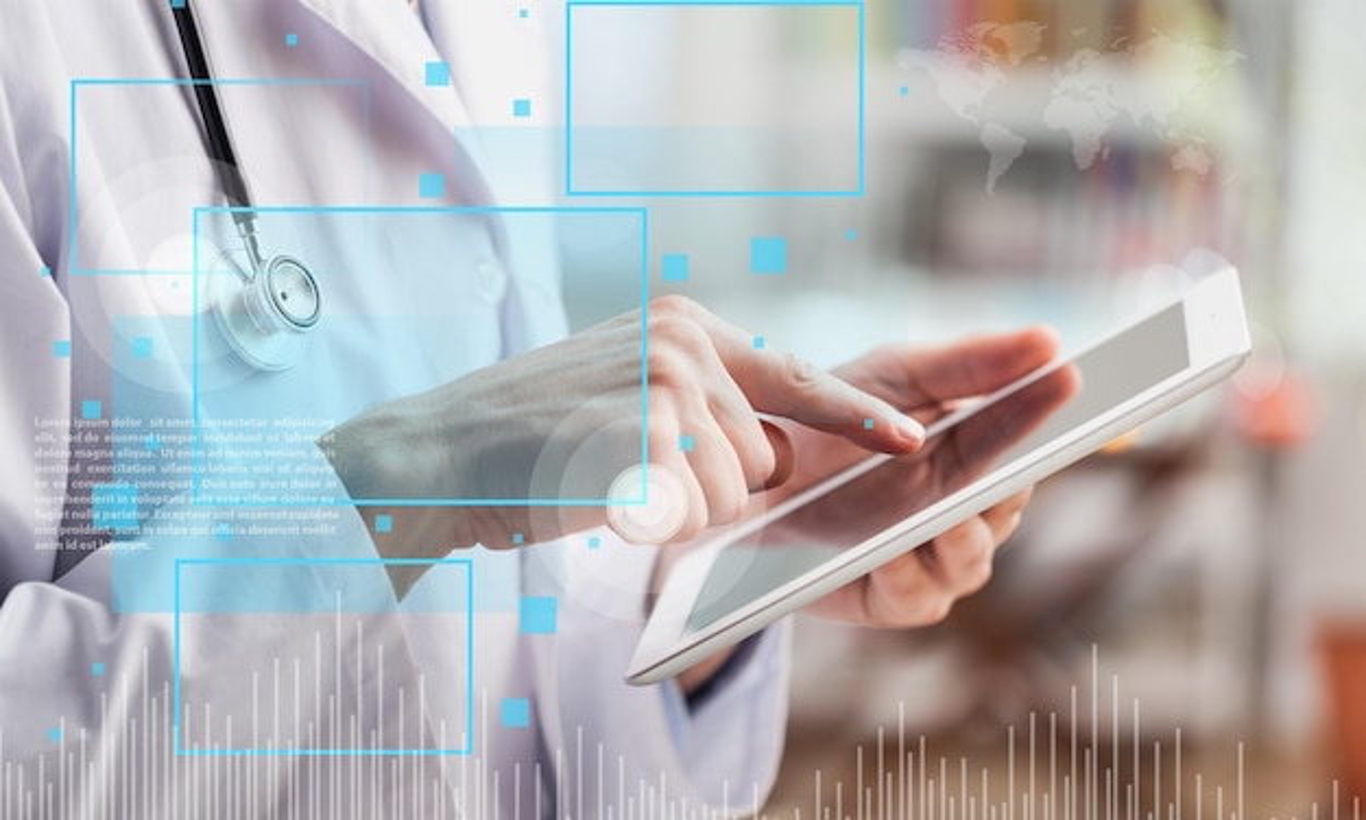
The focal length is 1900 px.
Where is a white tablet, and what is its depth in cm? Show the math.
Pixel: (941, 476)
Edge pixels: (627, 672), (1242, 310)
Apparent size = √((1242 − 627)² + (672 − 310)²) = 714 px
Actual size ≈ 23.7 cm
Distance from the camera = focal length × actual size / apparent size = 1900 × 23.7 / 714 = 63.1 cm
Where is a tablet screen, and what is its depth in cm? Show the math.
Pixel: (945, 465)
Edge pixels: (688, 618), (1185, 330)
Apparent size = √((1185 − 688)² + (618 − 330)²) = 574 px
Actual size ≈ 19.2 cm
Distance from the camera = focal length × actual size / apparent size = 1900 × 19.2 / 574 = 63.6 cm
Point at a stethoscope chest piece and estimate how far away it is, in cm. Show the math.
Pixel: (267, 310)
Edge pixels: (232, 256), (293, 365)
Apparent size = √((293 − 232)² + (365 − 256)²) = 125 px
Actual size ≈ 4.2 cm
Distance from the camera = focal length × actual size / apparent size = 1900 × 4.2 / 125 = 63.8 cm
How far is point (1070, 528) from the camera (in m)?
0.66
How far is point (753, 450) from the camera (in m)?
0.63
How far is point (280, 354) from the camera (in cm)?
63.5
